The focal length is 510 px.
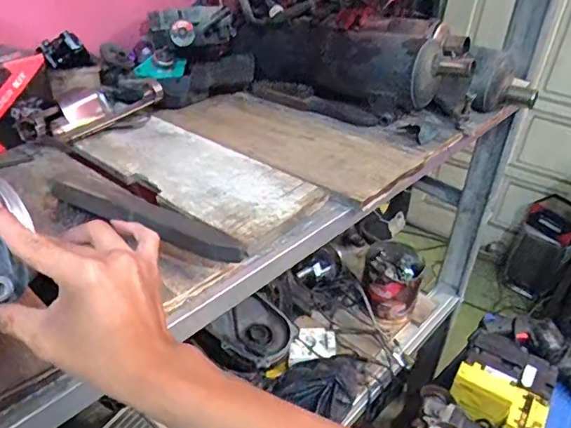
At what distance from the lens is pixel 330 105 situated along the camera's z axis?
2.931ft

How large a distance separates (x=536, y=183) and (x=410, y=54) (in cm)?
148.4

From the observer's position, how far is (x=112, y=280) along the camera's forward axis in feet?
1.077

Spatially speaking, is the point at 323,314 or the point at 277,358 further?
the point at 323,314

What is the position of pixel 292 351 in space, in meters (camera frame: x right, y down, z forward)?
(0.014, 0.298, 1.100)

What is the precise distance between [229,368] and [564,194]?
1.587 m

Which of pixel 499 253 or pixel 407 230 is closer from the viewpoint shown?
pixel 499 253

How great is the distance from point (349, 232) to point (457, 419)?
587mm

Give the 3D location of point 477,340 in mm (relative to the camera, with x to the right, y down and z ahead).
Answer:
(426, 281, 1122)

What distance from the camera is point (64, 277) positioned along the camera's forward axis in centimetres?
32.1

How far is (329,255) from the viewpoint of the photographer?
3.994ft

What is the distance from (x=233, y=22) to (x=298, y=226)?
0.630 m

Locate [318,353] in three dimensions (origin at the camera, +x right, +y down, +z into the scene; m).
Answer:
(0.071, 0.303, 1.093)

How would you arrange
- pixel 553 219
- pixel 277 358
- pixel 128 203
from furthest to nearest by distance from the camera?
pixel 553 219
pixel 277 358
pixel 128 203

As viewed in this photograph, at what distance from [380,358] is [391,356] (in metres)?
0.027

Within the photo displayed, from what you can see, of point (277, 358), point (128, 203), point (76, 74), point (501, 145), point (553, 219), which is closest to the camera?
point (128, 203)

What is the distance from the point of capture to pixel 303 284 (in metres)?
1.215

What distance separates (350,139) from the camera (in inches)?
31.51

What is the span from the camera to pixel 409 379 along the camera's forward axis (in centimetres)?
154.0

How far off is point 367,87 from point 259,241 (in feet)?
1.322

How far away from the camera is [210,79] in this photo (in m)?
0.903

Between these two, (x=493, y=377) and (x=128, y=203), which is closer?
(x=128, y=203)

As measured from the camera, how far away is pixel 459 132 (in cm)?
86.3
